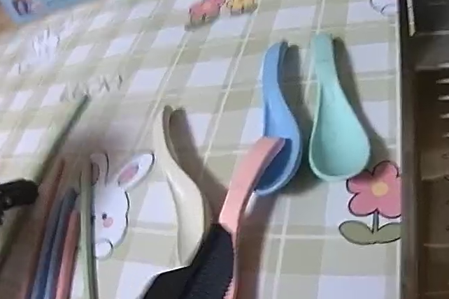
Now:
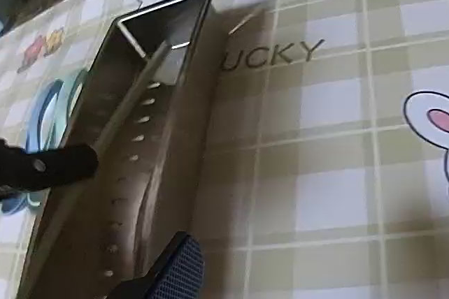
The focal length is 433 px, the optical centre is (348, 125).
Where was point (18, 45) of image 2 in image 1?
[172, 1]
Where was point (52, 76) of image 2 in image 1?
[263, 37]
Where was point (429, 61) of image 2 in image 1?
out of view
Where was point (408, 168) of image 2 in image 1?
out of view
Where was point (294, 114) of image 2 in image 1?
out of view
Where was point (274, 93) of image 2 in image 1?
out of view
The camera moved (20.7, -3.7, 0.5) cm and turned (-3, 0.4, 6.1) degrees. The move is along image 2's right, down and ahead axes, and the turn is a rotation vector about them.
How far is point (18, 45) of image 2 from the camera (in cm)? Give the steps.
Same point in image 1: (172, 1)
Lens distortion: too large to triangulate
Depth by eye ≈ 42.7 cm
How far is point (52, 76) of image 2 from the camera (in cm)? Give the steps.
Same point in image 1: (263, 37)
Lens distortion: too large to triangulate
Depth by eye ≈ 35.4 cm
